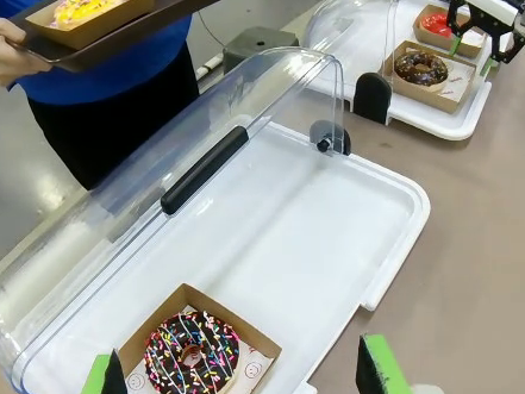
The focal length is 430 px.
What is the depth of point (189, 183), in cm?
31.2
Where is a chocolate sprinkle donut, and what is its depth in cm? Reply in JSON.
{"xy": [422, 68], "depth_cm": 62.0}
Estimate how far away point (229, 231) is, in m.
0.52
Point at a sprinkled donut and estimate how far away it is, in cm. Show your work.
Position in the image: (186, 377)
Endpoints: (156, 389), (226, 325)
Size in the image = sqrt((226 - 156)^2 + (389 - 325)^2) = 95 px
Physical size ≈ 9.2 cm
Distance = focal length * physical size / size in the image = 430 * 9.2 / 95 = 41.6 cm
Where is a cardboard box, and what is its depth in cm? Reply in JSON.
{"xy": [186, 294], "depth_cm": 44.6}
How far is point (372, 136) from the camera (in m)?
0.58
